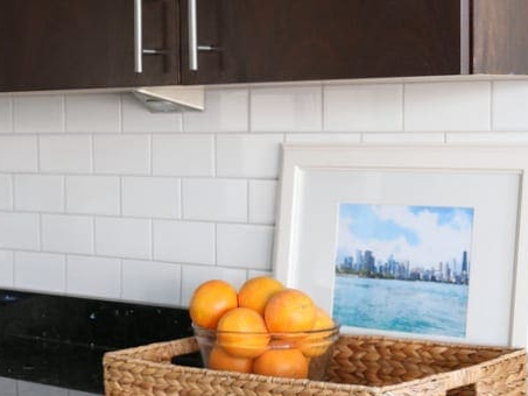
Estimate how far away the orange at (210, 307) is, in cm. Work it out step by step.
Opposite edges: (213, 279), (213, 329)
Physical size ≈ 7.9 cm
Apparent size = 329 - 279 = 50 px
Focal length ≈ 1190 px
Distance from the camera = focal length × physical size / apparent size = 1190 × 7.9 / 50 = 188.0 cm
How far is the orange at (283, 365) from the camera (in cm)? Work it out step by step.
Opposite edges: (252, 364), (308, 364)
Physical size ≈ 8.3 cm
Apparent size = 308 - 252 = 56 px
Distance from the camera = focal length × physical size / apparent size = 1190 × 8.3 / 56 = 176.4 cm
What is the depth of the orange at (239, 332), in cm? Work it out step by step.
Opposite edges: (216, 336), (269, 336)
Physical size ≈ 8.0 cm
Apparent size = 269 - 216 = 53 px
Distance from the camera = focal length × physical size / apparent size = 1190 × 8.0 / 53 = 179.6 cm
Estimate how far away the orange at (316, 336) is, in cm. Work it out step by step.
Opposite edges: (326, 311), (307, 357)
Physical size ≈ 7.6 cm
Apparent size = √((326 - 307)² + (357 - 311)²) = 50 px
Distance from the camera = focal length × physical size / apparent size = 1190 × 7.6 / 50 = 180.9 cm
